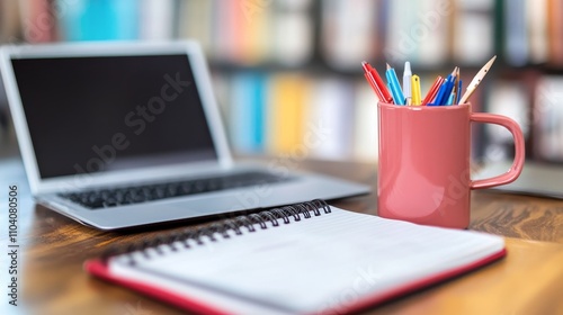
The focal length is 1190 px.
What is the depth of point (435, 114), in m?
0.986
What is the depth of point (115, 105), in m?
1.265
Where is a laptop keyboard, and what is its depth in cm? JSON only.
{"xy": [167, 189], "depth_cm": 115.4}
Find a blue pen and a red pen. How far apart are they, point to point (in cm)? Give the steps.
Blue pen: pixel (394, 86), depth ~ 100.9 cm
Red pen: pixel (376, 82), depth ~ 101.5 cm
Offset across the image ~ 1.5 cm
Depth offset = 101.5 - 100.9 = 0.6 cm
Distance = sqrt(offset across the image**2 + depth offset**2) = sqrt(1.5**2 + 0.6**2) = 1.6 cm
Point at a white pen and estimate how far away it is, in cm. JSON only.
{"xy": [407, 82], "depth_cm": 101.1}
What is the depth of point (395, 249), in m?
0.877
